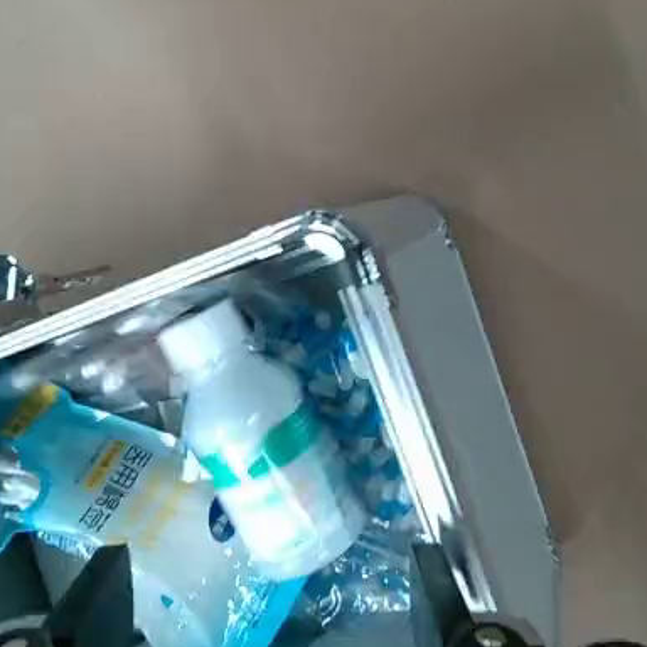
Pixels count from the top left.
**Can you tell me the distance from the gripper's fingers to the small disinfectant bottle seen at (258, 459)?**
around 0.061 metres

